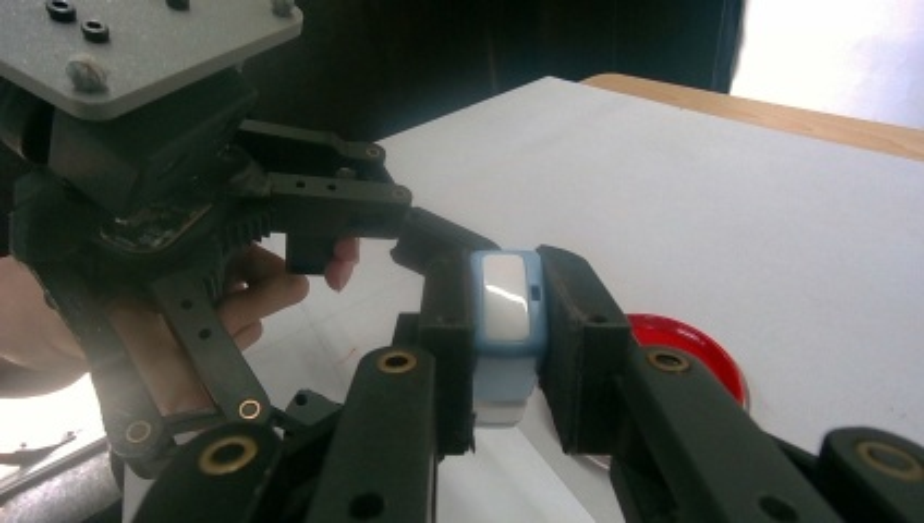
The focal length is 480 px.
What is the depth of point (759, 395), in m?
0.202
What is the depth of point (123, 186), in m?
0.103
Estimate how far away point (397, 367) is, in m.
0.068
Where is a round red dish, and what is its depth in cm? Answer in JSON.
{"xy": [657, 330], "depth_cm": 22.1}
